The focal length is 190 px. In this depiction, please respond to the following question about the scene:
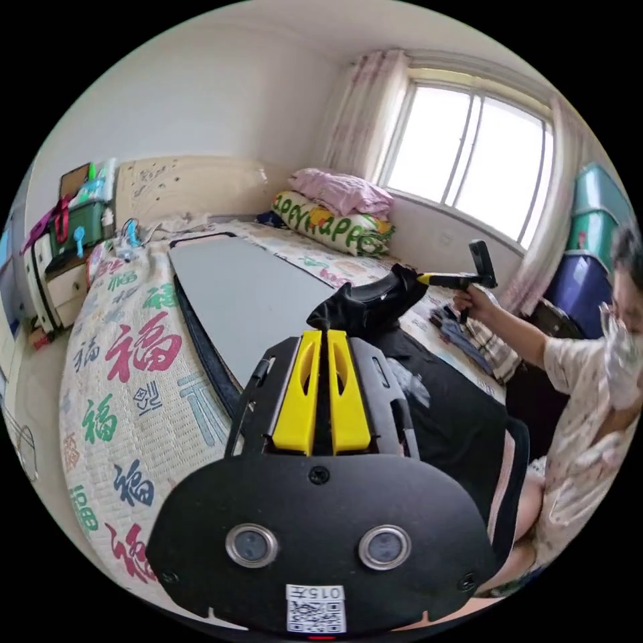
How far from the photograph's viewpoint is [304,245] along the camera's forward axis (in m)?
1.473

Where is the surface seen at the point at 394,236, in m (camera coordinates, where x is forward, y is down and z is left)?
(1.812, -0.986, -0.773)

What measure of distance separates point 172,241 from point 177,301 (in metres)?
0.908

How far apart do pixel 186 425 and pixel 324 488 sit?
41.1 cm

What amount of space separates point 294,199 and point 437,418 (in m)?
2.107

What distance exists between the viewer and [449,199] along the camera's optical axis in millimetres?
1436

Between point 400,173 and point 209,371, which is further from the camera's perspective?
point 400,173

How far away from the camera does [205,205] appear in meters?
1.554

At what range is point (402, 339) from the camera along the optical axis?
2.145ft

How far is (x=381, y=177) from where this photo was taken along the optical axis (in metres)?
1.799

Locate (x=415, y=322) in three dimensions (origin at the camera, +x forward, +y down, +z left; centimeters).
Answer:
(84.0, -2.8, -44.2)

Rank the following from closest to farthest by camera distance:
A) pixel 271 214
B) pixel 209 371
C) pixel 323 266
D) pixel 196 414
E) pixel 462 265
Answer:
pixel 196 414 < pixel 209 371 < pixel 323 266 < pixel 462 265 < pixel 271 214

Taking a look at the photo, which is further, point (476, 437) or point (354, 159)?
point (354, 159)

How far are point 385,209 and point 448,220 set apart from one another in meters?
0.633

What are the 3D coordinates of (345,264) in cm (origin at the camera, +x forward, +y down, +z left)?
(130.3, -45.9, -15.9)

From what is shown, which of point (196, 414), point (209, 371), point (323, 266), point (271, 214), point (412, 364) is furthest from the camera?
point (271, 214)

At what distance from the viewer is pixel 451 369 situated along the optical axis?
598 mm

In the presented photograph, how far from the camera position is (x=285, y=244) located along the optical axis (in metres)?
1.388

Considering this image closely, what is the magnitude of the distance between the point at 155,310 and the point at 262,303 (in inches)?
16.28

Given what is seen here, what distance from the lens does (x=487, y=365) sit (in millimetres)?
664

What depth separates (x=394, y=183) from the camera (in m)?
1.781

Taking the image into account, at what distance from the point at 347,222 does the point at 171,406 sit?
5.262 ft

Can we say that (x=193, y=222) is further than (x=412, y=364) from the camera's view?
Yes
